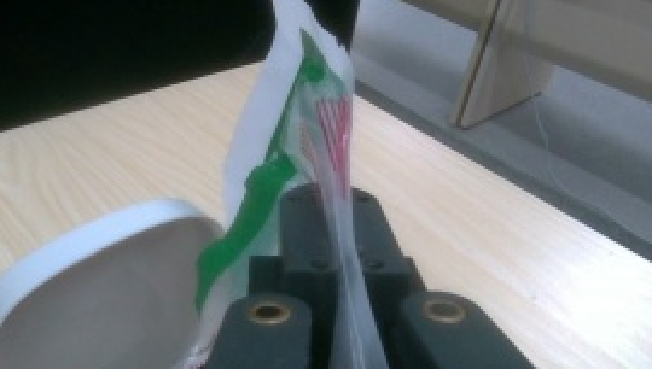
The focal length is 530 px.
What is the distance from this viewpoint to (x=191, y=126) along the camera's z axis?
0.496 meters

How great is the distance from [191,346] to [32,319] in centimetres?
6.6

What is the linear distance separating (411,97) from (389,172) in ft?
5.058

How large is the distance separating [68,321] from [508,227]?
15.17 inches

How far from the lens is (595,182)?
168.7 centimetres

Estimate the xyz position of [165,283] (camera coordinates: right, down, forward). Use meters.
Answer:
(-0.048, 0.029, 0.152)

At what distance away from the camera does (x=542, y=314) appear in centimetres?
37.6

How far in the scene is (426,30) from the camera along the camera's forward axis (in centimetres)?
229.0

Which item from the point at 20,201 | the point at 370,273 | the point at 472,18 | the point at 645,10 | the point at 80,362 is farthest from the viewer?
the point at 472,18

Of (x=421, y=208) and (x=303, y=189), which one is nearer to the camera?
(x=303, y=189)

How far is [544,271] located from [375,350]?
37.4 centimetres

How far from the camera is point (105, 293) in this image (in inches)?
5.33

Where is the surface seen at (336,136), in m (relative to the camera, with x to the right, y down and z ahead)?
(0.002, -0.010, 0.110)

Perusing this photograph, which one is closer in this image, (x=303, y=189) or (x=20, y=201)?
(x=303, y=189)

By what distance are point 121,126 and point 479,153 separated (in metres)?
1.421

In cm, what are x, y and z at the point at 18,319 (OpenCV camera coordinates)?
(-7.2, 3.2, 11.6)

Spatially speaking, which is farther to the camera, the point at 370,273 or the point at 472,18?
the point at 472,18

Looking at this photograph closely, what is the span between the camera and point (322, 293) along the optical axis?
8.2 cm

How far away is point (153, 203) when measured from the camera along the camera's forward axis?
0.459 feet

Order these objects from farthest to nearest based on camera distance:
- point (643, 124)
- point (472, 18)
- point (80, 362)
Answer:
point (643, 124)
point (472, 18)
point (80, 362)

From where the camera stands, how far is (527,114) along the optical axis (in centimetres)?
197.1

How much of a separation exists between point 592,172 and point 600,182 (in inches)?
1.82

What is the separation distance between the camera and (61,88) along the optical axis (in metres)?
0.707
